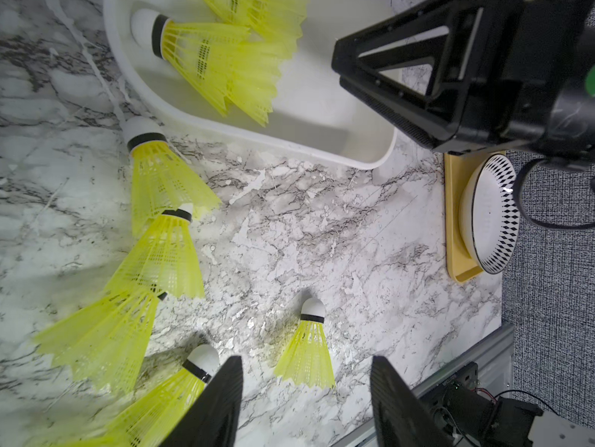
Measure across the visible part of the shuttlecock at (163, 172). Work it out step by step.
Actual size ≈ 6.4 cm
Edges: (149, 118), (174, 209)
Size in the image = √((174 − 149)² + (209 − 118)²) = 94 px
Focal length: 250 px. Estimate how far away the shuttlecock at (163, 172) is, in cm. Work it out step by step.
Distance from the camera = focal length × actual size ÷ size in the image = 250 × 6.4 ÷ 94 = 17.0 cm
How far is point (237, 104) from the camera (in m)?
0.205
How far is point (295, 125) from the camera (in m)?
0.271
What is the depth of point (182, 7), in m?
0.208
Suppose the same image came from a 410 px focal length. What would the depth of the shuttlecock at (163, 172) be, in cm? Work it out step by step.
Distance from the camera = focal length × actual size ÷ size in the image = 410 × 6.4 ÷ 94 = 27.9 cm
